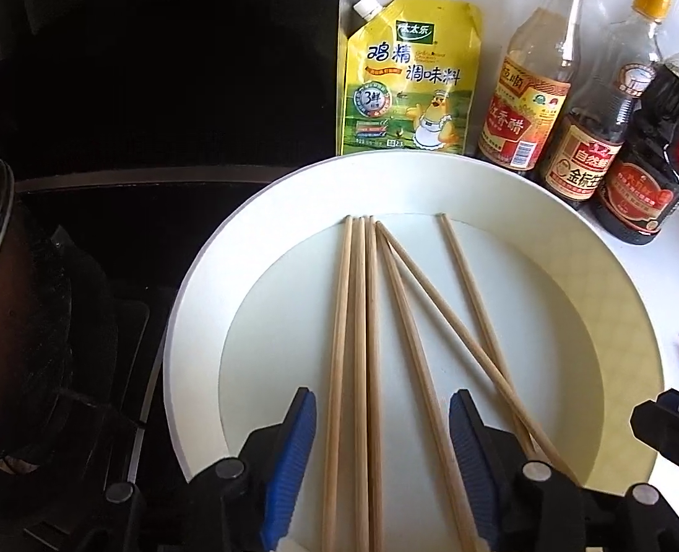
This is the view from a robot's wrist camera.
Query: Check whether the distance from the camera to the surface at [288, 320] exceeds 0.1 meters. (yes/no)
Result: yes
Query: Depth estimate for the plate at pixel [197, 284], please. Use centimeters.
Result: around 20.4 centimeters
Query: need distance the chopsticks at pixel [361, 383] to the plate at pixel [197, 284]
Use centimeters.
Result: around 11.1 centimeters
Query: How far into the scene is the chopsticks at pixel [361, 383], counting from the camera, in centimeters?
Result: around 21.7 centimeters
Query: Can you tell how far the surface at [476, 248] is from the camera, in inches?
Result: around 11.2 inches
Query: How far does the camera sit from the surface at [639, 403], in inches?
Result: around 6.8 inches
